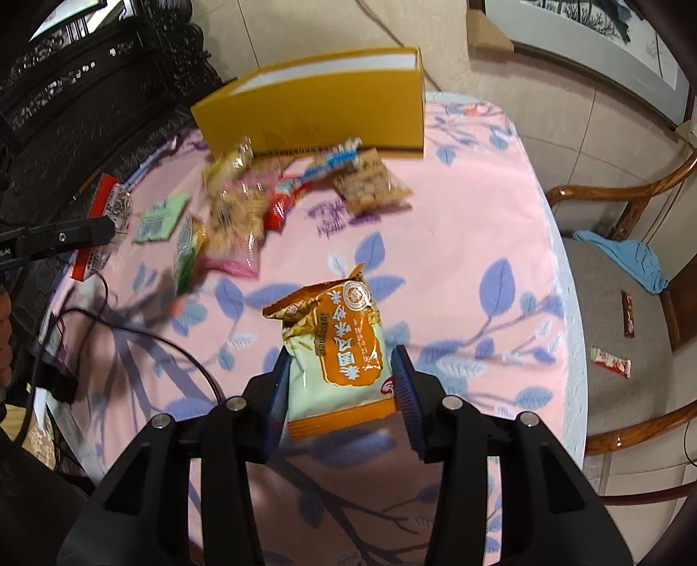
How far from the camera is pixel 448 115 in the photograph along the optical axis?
377 millimetres

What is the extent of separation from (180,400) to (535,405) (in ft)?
0.904

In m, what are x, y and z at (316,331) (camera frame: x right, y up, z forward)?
(-0.013, -0.020, 0.112)

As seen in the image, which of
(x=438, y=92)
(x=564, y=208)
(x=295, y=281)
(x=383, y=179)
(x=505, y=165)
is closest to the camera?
(x=295, y=281)

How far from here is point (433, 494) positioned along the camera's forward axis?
0.122m

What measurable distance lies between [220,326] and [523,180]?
0.368 meters

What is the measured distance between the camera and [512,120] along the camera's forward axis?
1.446 ft

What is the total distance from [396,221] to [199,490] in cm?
29.4

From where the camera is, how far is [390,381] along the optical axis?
10.9cm

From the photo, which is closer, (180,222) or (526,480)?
(526,480)

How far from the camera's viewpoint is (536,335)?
163mm

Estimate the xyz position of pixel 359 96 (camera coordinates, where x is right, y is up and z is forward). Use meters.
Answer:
(0.015, 0.211, 0.247)

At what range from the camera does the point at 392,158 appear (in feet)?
1.017

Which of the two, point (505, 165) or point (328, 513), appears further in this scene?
point (505, 165)

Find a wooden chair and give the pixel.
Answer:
(623,283)

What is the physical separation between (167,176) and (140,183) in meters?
0.082

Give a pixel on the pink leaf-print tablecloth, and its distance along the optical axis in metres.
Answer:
[458, 244], 0.222 metres

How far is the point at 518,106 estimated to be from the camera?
405 mm

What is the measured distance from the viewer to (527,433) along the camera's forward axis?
56 millimetres
